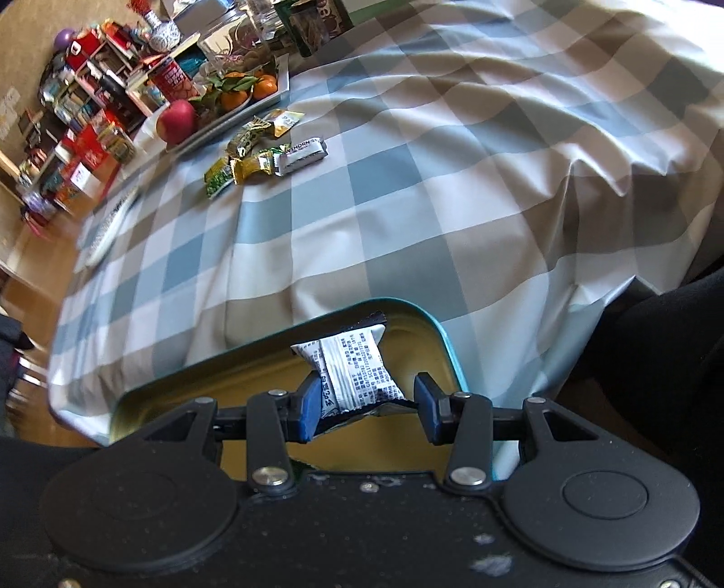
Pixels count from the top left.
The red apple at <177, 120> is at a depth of 41.7 cm.
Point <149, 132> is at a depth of 70.8 cm.
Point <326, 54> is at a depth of 46.0 cm.
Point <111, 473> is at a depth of 4.5 cm.
